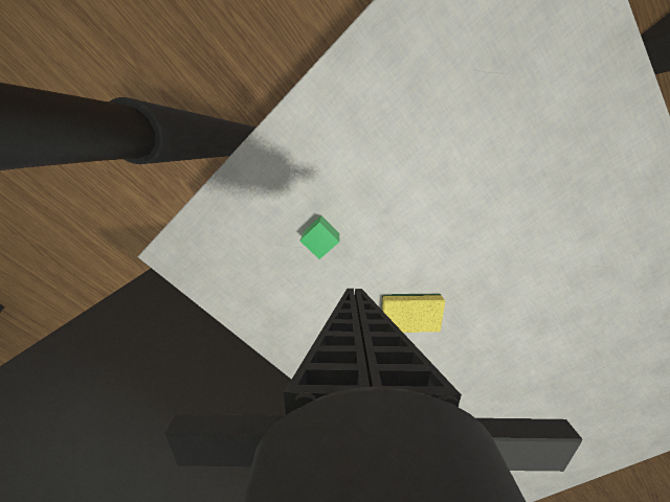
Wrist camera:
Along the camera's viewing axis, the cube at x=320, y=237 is 40.7 cm out.
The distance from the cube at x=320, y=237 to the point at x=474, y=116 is 29.0 cm.
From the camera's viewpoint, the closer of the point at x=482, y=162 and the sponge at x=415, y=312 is the point at x=482, y=162.
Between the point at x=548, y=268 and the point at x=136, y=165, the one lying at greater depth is the point at x=136, y=165.
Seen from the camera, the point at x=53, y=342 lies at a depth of 48.4 cm.
